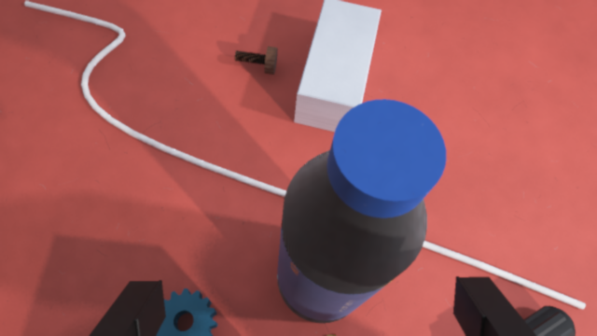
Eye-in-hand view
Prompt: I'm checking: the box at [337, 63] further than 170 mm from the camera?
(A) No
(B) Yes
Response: B

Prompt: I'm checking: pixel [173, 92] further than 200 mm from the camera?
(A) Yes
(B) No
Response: A

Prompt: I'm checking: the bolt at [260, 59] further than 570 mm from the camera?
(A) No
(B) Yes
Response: A

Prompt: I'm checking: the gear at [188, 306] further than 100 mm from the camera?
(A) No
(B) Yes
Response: B

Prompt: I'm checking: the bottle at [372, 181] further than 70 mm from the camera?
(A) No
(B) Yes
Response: B

